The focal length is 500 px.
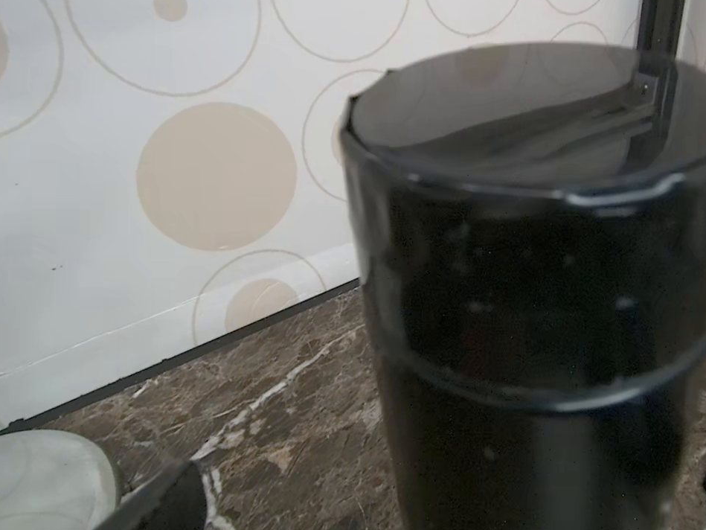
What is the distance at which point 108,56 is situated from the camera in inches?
12.56

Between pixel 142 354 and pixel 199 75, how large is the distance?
193 millimetres

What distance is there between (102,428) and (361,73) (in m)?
0.274

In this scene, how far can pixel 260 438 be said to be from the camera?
31.8 cm

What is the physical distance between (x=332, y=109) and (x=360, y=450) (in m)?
0.224

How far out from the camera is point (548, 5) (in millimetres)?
397

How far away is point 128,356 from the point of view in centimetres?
40.6

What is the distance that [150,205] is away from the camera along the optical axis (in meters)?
0.369

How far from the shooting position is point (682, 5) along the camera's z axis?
40.7cm

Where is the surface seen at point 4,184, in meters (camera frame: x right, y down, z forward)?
(-0.197, -0.047, 0.335)

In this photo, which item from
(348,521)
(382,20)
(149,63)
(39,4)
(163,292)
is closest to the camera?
(348,521)

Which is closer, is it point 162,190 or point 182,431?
point 182,431

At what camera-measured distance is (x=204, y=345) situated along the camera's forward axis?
41.2 cm

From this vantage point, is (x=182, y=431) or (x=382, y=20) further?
(x=382, y=20)

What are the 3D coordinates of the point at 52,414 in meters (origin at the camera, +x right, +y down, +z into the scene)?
(-0.192, 0.089, 0.393)

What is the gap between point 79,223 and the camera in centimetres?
35.9

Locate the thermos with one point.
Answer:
(541, 338)

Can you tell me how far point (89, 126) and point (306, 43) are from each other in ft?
0.463
